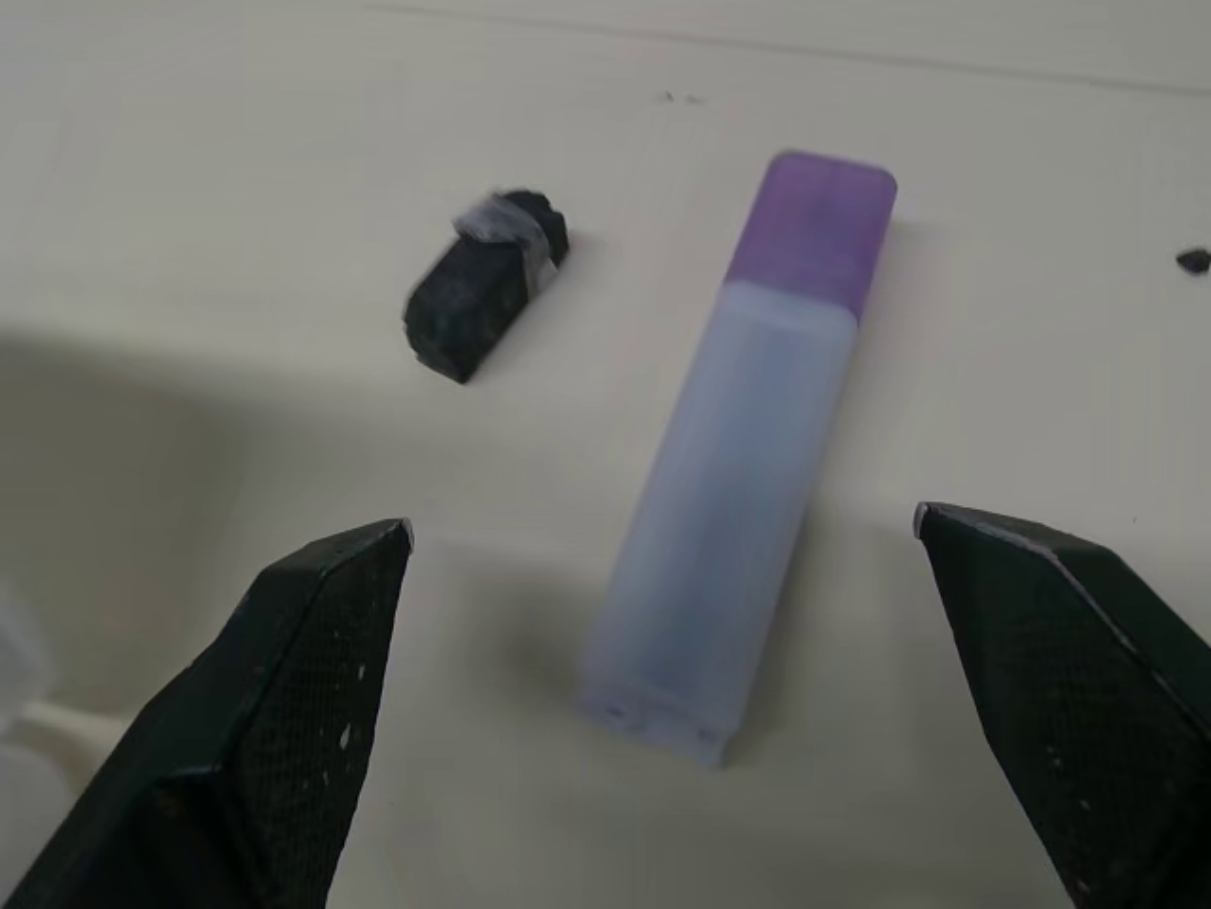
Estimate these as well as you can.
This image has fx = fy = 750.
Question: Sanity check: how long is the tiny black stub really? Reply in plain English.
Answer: My estimate is 1.7 in.

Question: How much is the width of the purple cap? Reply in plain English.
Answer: I'd say 1.0 in.

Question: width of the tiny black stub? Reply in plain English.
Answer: Best guess: 0.8 in.

